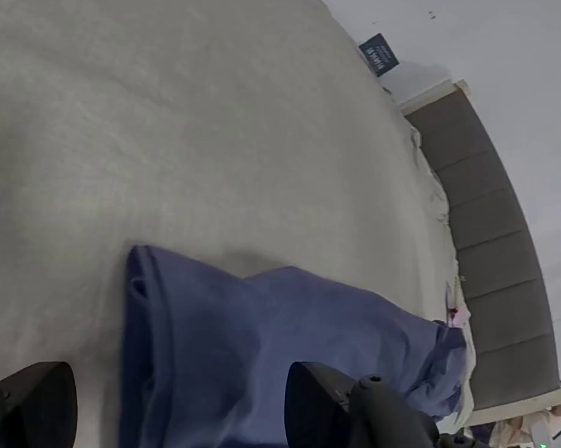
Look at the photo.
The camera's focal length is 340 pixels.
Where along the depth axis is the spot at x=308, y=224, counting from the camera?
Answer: 27.1cm.
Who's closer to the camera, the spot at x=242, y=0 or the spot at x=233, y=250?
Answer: The spot at x=233, y=250.
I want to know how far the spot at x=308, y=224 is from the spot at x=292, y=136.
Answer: 8.3cm.
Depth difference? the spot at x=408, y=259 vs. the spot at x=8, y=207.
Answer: 47.3cm.
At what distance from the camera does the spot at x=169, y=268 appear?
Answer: 13.5cm.
